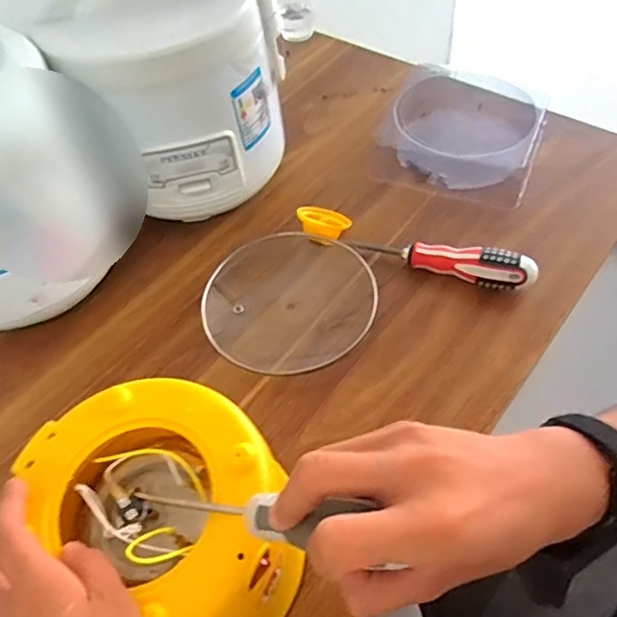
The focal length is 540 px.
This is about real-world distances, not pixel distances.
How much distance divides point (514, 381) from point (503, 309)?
69 millimetres

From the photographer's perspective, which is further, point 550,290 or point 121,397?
point 550,290

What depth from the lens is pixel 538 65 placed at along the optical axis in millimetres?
1177

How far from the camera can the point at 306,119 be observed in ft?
2.277

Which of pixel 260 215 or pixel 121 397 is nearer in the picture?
pixel 121 397

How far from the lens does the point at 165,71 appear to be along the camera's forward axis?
1.483ft

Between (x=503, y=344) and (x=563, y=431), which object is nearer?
(x=563, y=431)

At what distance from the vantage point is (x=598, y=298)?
1489 mm

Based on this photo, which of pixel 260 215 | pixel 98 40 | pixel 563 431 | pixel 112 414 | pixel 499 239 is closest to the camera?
pixel 563 431

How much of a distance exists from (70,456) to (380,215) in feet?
1.291

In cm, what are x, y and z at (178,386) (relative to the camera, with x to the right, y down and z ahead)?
(-8.2, 4.9, 33.9)

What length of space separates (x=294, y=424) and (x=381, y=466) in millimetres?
237

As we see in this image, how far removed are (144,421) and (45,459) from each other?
0.060m

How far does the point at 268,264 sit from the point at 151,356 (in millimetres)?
142

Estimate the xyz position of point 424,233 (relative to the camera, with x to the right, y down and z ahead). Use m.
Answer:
(0.122, -0.079, 0.566)

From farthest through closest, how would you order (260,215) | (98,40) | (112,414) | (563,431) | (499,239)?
(260,215), (499,239), (98,40), (112,414), (563,431)

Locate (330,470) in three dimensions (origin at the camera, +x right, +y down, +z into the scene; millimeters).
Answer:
(9, 66, 220)

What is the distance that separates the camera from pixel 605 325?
149.7 cm

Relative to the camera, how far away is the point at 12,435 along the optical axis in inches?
18.54

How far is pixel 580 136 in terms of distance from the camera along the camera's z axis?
62.5 centimetres

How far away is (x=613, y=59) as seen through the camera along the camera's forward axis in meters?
1.067

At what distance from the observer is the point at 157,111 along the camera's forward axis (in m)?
0.474

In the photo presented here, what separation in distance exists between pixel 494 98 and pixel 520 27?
63.4cm
